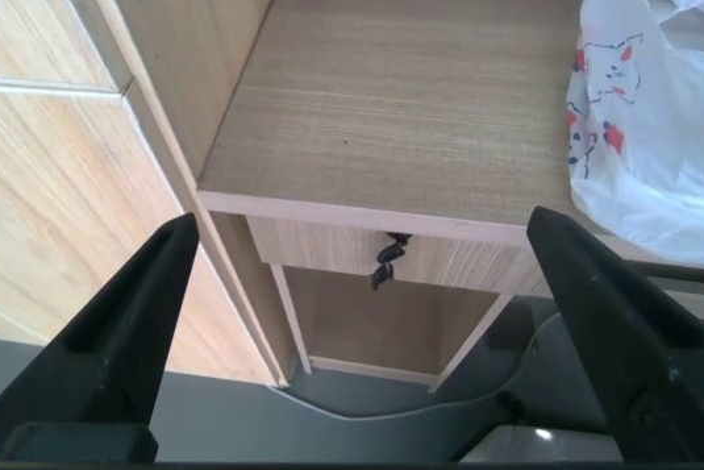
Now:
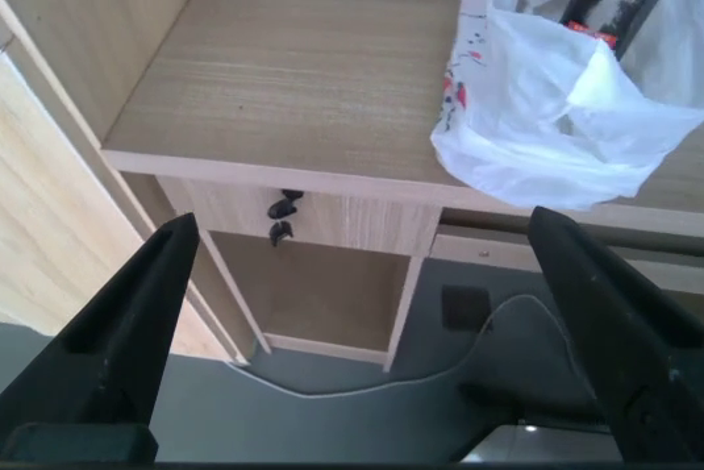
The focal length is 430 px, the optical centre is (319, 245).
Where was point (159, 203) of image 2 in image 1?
[242, 242]
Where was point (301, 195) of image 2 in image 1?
[408, 238]
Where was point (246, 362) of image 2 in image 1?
[287, 384]
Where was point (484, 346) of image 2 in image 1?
[531, 366]
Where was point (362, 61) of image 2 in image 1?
[466, 90]
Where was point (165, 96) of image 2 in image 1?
[258, 129]
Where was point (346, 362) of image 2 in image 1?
[390, 383]
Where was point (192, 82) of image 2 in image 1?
[285, 112]
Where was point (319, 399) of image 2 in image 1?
[363, 422]
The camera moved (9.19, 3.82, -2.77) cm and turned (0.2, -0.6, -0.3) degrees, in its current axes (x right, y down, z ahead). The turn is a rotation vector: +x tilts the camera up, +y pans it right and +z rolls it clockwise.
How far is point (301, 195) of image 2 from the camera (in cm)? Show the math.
Same point in image 1: (408, 238)
Lens distortion: small
Corrected for the turn = (408, 238) rotated by (-0.2, 0.6, 0.3) degrees = (413, 240)
Parallax in x = 413 - 301 = 112 px
Pixels from centre = 413 - 319 = 94 px
Depth = (focal length * move right - pixels from centre * move ahead) / parallax = (430 * 9.19 - 94 * (-2.77)) / 112 = (3951.7 - (-260.38)) / 112 = 4212.08 / 112 = 37.6 cm
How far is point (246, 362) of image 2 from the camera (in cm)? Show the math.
Same point in image 1: (287, 384)
Lens distortion: small
Corrected for the turn = (287, 384) rotated by (-0.2, 0.6, 0.3) degrees = (291, 385)
Parallax in x = 291 - 246 = 45 px
Pixels from centre = 291 - 319 = -28 px
Depth = (focal length * move right - pixels from centre * move ahead) / parallax = (430 * 9.19 - (-28) * (-2.77)) / 45 = (3951.7 - 77.56) / 45 = 3874.14 / 45 = 86.1 cm
